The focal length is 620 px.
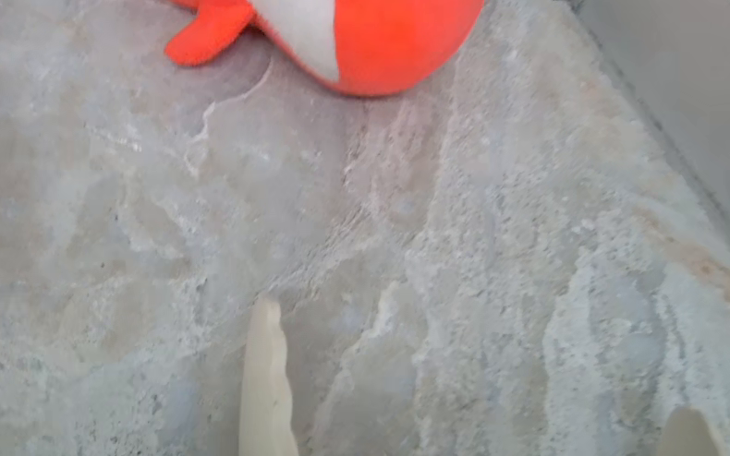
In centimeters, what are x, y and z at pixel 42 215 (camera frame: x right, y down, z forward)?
(-12.1, -0.5, 22.3)

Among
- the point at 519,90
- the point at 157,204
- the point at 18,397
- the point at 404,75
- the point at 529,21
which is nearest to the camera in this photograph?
the point at 18,397

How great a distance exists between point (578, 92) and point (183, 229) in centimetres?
23.5

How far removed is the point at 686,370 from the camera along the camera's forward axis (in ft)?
0.824

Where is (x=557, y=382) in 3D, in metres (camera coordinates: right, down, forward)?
(0.068, 0.051, 0.234)

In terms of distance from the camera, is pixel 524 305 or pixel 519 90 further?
pixel 519 90

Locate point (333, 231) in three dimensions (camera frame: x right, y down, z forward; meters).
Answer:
(-0.014, 0.001, 0.251)

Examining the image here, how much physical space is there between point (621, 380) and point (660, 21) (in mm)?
277

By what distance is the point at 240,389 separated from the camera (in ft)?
0.666

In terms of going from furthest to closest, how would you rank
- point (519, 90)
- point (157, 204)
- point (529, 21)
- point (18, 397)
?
point (529, 21)
point (519, 90)
point (157, 204)
point (18, 397)

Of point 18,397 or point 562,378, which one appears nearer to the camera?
point 18,397

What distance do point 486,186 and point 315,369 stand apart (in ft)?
0.397

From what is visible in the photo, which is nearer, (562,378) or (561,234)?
(562,378)

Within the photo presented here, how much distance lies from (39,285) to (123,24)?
14.8 centimetres

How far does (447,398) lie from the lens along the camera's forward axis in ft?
0.718

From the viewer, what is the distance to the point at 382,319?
9.12 inches

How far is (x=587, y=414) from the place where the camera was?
228mm

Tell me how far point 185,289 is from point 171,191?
0.044 meters

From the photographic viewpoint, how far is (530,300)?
0.834ft

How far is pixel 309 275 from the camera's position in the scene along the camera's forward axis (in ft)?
0.774

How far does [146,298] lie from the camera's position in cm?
21.4

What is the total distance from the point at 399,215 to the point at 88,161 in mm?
130

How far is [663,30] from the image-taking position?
0.419 meters
